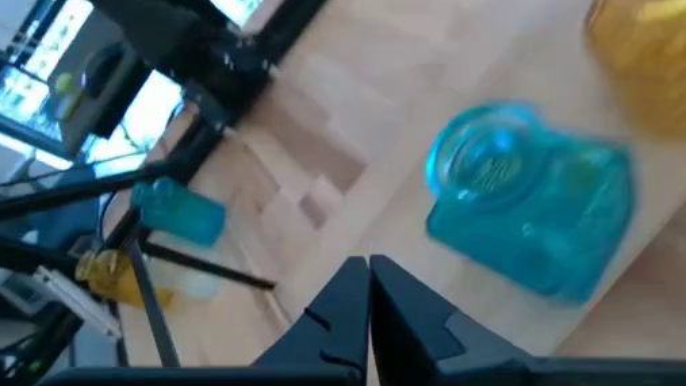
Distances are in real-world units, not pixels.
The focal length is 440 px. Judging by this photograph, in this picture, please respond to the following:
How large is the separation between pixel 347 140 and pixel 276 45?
23.9 centimetres

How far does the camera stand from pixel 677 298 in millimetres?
254

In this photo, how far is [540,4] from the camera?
0.34 metres

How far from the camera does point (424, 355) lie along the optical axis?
62 millimetres

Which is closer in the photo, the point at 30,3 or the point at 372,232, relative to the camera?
the point at 372,232

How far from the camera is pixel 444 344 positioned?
0.206ft

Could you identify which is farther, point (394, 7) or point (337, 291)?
point (394, 7)

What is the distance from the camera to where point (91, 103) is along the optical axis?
0.90 metres

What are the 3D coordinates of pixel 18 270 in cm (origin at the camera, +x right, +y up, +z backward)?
(-44.8, -10.6, -58.0)

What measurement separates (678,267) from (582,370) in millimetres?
287

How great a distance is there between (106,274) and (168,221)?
0.314 ft

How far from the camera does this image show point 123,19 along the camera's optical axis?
0.51 m

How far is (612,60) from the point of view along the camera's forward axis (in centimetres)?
20.5

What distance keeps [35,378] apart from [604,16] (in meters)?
0.90

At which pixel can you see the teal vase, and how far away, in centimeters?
(532, 213), 18.8 centimeters

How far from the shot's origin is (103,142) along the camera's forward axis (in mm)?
909

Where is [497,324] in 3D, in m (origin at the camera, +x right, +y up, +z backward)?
(0.092, -0.079, -0.264)
